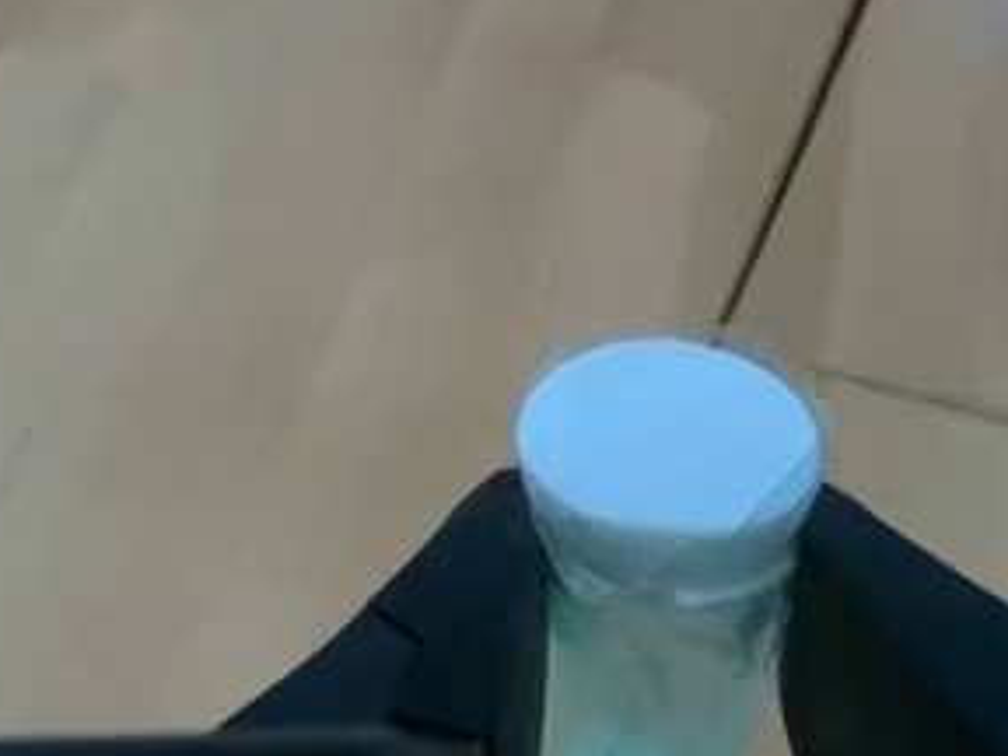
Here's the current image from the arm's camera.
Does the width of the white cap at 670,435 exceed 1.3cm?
yes

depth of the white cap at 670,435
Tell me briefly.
The camera is 9.6cm from the white cap at 670,435.

